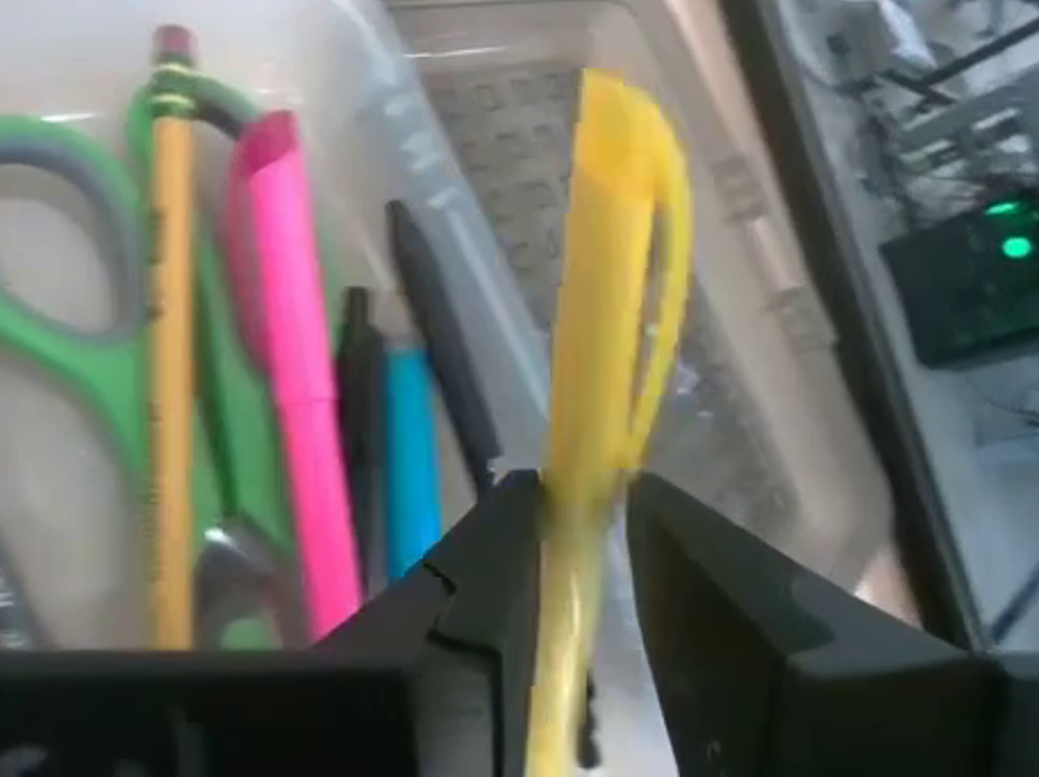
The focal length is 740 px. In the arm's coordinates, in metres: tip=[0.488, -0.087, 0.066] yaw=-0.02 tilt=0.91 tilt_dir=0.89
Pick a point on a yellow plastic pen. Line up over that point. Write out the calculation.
Yellow plastic pen: pixel (610, 301)
Going straight down, the gripper lands at: (380, 534)
Error right in the image ≈ -0.014 m (as if seen from straight overhead; perspective puts the point's pixel right of the landing spot)
Error up in the image ≈ 0.021 m
Image right, in the arm's axes = (cos(yaw), sin(yaw)) = (cos(-0.02), sin(-0.02)) = (1.000, -0.020)
Image up, in the arm's axes = (-sin(yaw), cos(yaw)) = (0.020, 1.000)
Move = error right × image right + error up × image up = -0.014 × (1.000, -0.020) + 0.021 × (0.020, 1.000) = (-0.014, 0.021) m
Goal = tip + move = (0.488, -0.087) + (-0.014, 0.021) = (0.474, -0.066) m
Length of the move = √((-0.014)² + 0.021²) = 0.025 m
Lined up already (within 0.02 m)? 0.025 ≥ 0.02, so no
